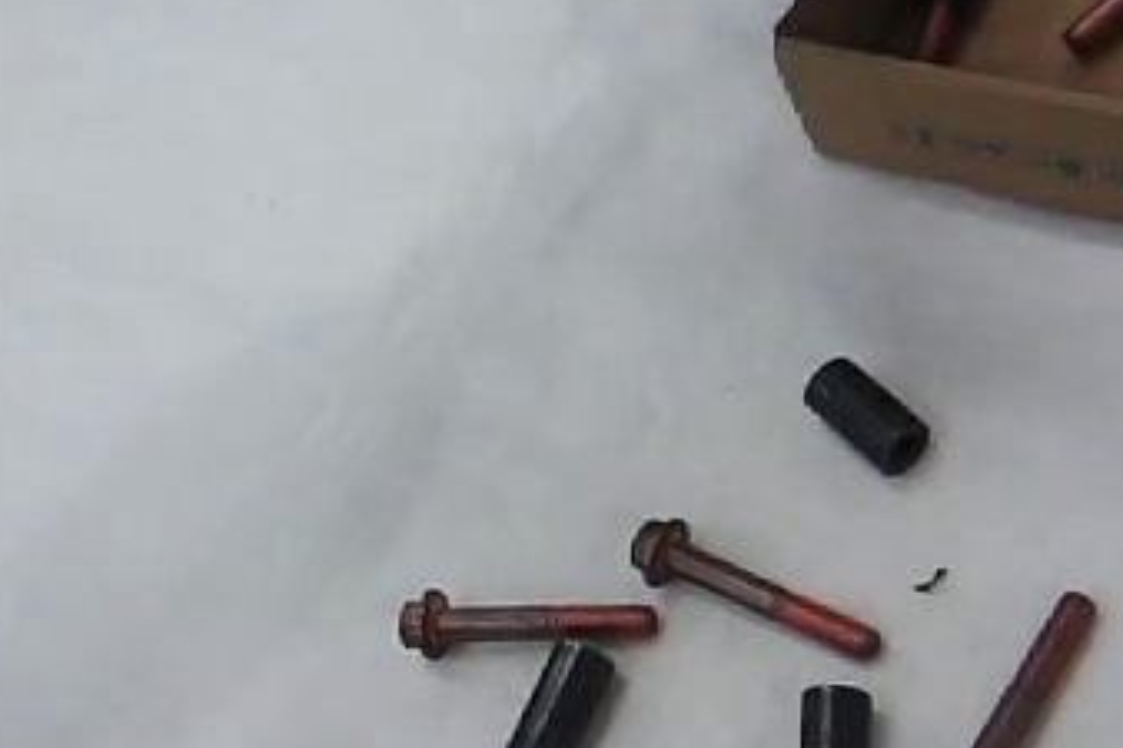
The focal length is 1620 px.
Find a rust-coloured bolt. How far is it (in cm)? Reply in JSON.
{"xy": [666, 556], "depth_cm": 44.4}
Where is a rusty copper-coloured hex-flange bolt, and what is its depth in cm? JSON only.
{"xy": [430, 623], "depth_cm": 45.8}
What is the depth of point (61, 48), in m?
0.65
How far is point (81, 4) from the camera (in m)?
0.66
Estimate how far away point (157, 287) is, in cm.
57.4
